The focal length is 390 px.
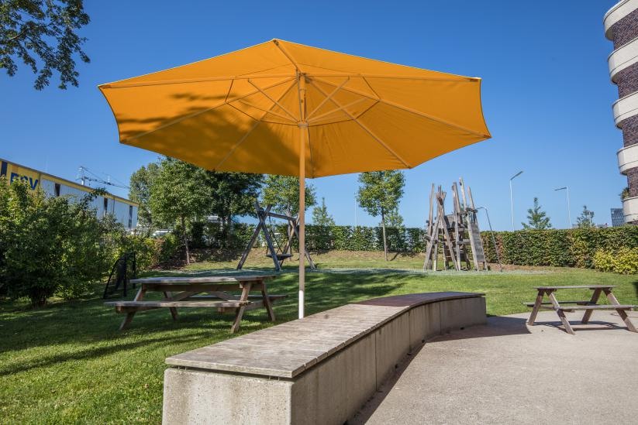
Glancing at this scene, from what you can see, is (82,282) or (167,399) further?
(82,282)

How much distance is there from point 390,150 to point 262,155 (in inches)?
71.8

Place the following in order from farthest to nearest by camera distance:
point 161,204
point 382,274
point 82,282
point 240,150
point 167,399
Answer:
point 161,204, point 382,274, point 82,282, point 240,150, point 167,399

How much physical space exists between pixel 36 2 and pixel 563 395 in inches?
606

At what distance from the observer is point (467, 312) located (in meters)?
6.23

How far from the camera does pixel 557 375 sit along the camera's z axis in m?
3.73

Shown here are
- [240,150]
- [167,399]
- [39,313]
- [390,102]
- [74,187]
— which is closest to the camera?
[167,399]

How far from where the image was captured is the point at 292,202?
93.8 ft

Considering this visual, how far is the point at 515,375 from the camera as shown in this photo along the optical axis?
146 inches

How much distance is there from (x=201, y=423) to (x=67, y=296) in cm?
884

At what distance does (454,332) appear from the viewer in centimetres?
585

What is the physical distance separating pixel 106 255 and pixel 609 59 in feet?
93.3

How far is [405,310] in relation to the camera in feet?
13.8

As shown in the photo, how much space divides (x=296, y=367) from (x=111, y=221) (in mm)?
30255

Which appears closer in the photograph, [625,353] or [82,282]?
[625,353]

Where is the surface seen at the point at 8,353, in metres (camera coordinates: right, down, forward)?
(-3.36, 1.53, 4.25)

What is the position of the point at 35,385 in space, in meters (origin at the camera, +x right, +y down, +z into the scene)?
(-2.26, 1.38, 3.11)

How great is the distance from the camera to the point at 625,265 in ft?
45.5

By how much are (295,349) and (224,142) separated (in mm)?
3550

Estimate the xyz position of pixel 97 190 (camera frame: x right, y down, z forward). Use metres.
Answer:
(-5.82, -0.59, 10.27)

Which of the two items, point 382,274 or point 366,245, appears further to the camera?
point 366,245

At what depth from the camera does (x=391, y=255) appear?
2702cm

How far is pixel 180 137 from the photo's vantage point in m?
4.81
